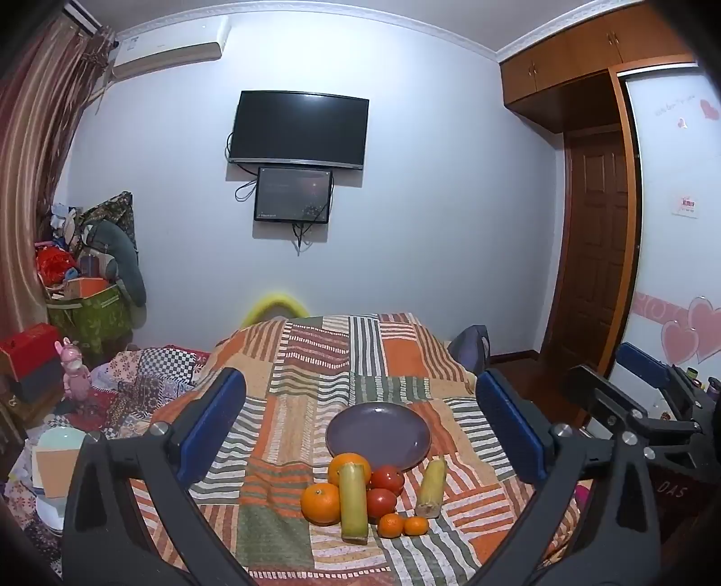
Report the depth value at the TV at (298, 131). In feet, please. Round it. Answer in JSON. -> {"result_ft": 4}
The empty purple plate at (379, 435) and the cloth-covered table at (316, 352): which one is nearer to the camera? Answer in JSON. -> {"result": "empty purple plate"}
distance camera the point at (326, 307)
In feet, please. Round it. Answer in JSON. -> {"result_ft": 5}
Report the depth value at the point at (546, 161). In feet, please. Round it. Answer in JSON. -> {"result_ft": 6}
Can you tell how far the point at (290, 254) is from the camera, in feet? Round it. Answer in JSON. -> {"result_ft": 5}
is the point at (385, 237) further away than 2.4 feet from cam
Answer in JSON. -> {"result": true}
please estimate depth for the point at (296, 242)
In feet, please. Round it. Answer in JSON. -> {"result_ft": 5}
